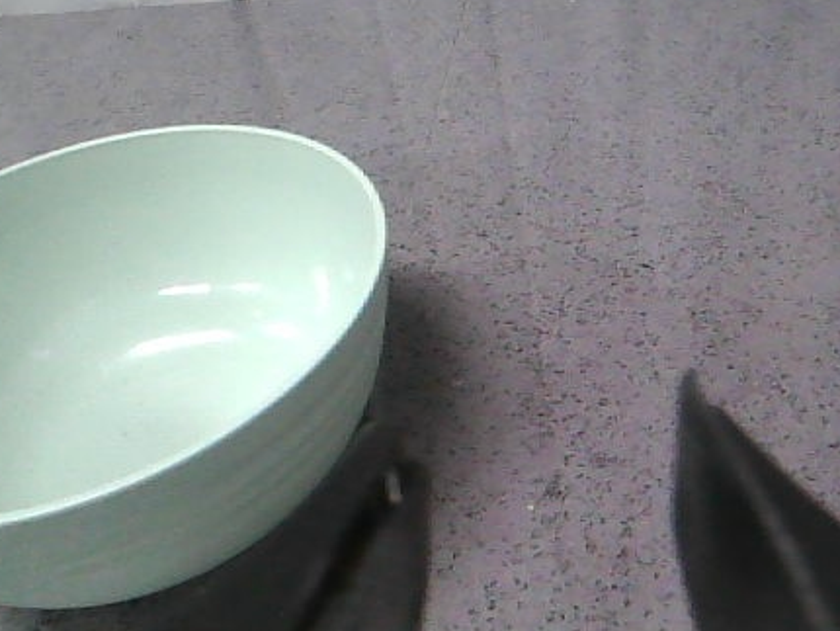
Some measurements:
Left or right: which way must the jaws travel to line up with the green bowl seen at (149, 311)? left
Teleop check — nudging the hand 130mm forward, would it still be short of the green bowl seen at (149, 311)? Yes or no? yes
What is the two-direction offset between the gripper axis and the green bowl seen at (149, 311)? left: 166mm, then down: 110mm
